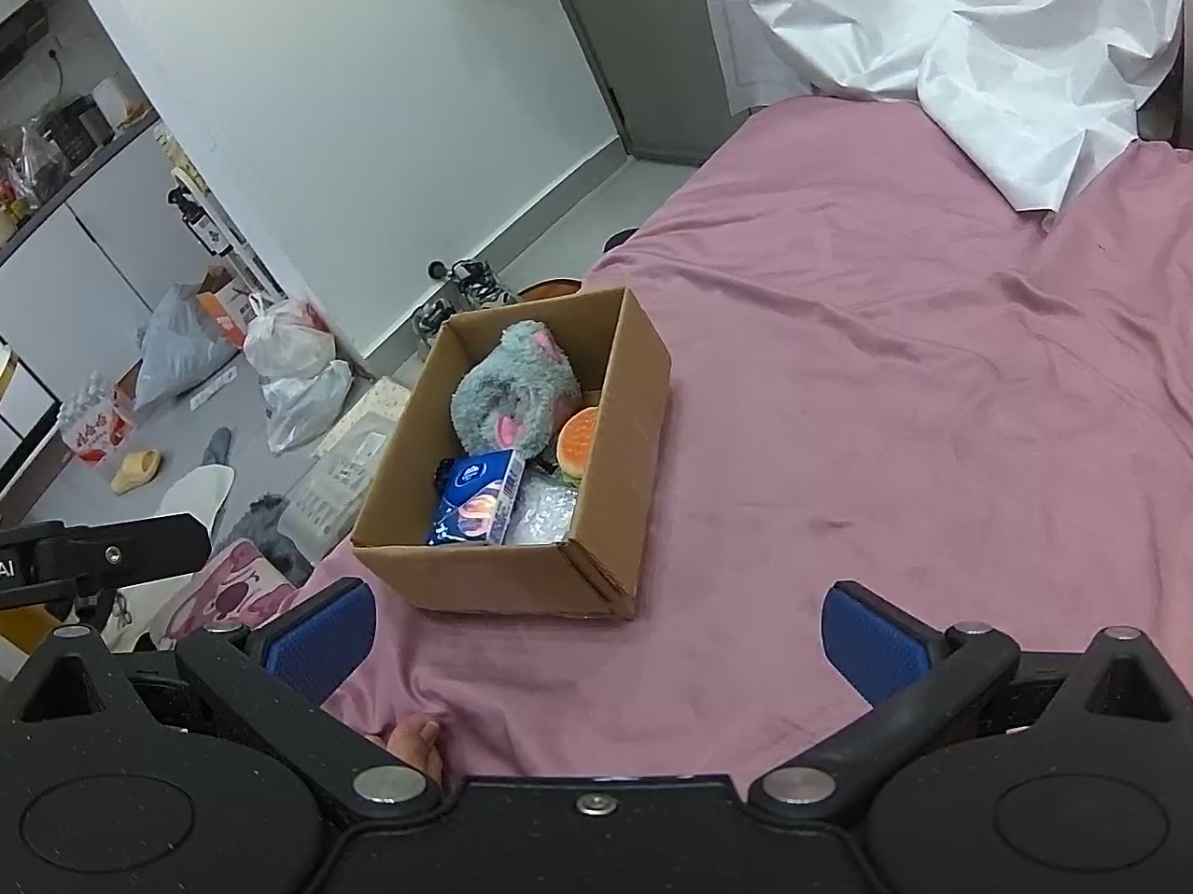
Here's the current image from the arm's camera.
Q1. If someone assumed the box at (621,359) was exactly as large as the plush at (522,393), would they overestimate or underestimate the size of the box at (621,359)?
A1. underestimate

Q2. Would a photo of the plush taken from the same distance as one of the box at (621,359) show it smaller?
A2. yes

